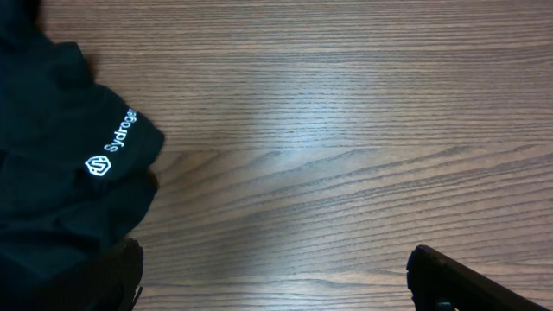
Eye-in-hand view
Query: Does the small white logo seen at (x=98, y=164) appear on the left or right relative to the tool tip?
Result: Left.
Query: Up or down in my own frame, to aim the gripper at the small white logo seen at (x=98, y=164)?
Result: Down.
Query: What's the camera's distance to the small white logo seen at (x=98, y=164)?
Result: 8.4 inches.
